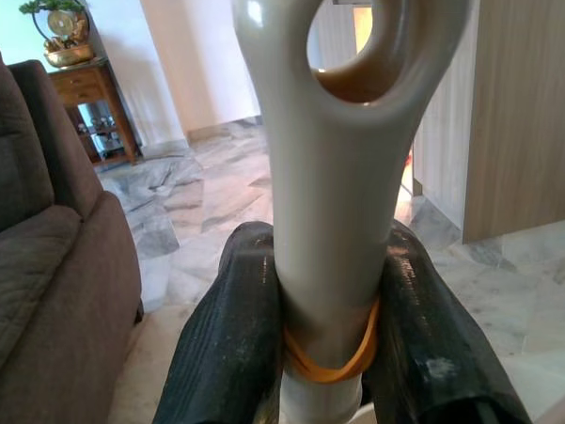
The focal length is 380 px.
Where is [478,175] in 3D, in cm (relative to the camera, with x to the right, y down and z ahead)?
(61.3, -11.4, 117.2)

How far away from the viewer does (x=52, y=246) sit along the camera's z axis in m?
0.825

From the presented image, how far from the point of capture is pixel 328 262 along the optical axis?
2.44 inches

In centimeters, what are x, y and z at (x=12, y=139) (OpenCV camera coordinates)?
(-59.2, -15.9, 85.3)

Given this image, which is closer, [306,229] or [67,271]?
[306,229]

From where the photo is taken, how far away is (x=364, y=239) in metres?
0.061

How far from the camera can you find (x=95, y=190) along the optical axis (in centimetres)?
104.7

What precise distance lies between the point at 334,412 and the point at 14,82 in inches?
41.83

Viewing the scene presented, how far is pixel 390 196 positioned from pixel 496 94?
1.185m

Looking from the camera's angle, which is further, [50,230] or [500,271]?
[500,271]

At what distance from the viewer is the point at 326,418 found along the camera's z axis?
94mm

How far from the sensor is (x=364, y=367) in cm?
7.4

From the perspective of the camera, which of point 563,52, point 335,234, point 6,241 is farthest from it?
point 563,52

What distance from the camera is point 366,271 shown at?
0.212 ft

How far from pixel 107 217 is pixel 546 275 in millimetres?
1264

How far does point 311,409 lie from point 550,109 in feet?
4.296

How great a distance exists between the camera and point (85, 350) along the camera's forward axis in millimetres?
824

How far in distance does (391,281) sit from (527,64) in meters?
1.209

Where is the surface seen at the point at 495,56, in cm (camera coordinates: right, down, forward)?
(56.2, -40.8, 98.8)

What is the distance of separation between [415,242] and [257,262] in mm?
33

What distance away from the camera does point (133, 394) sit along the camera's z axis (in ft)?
3.327

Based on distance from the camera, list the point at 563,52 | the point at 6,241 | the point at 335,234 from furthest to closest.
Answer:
1. the point at 563,52
2. the point at 6,241
3. the point at 335,234

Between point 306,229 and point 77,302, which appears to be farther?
point 77,302
